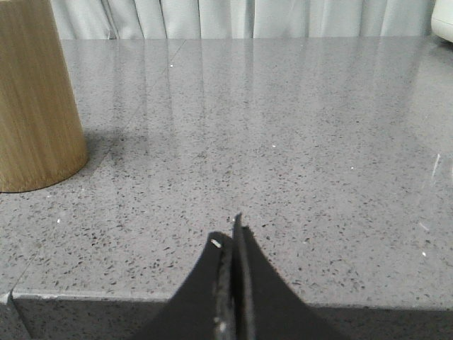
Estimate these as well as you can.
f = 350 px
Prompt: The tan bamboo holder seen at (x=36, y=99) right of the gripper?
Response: nope

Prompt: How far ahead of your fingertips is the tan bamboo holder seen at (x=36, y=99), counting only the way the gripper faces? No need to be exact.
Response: Moving straight along its axis, the tool tip reaches the level of the tan bamboo holder seen at (x=36, y=99) after 14 cm.

